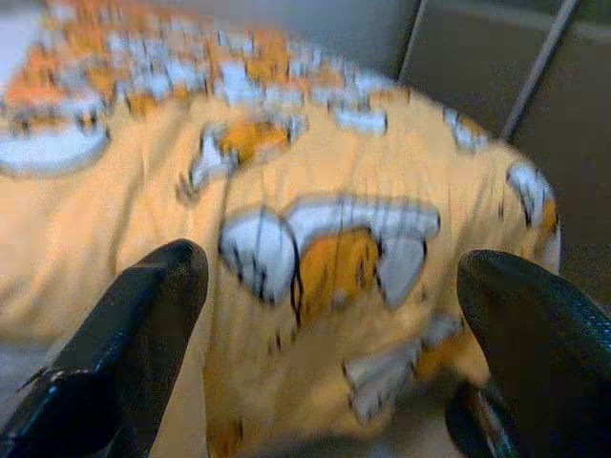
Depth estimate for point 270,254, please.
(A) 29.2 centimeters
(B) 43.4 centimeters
(B) 43.4 centimeters
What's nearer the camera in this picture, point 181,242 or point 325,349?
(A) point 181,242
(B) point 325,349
(A) point 181,242
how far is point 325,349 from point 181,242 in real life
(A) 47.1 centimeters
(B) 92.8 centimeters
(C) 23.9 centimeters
(A) 47.1 centimeters
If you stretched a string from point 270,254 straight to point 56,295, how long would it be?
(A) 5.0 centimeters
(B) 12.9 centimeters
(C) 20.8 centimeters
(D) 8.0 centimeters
(C) 20.8 centimeters
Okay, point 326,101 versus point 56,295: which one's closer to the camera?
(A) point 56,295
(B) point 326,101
(A) point 56,295
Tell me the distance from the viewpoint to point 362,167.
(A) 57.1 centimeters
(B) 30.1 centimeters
(A) 57.1 centimeters
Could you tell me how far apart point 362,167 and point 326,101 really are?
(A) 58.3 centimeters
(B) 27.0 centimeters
(B) 27.0 centimeters
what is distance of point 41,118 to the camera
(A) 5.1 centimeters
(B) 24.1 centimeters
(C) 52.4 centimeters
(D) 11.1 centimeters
(C) 52.4 centimeters
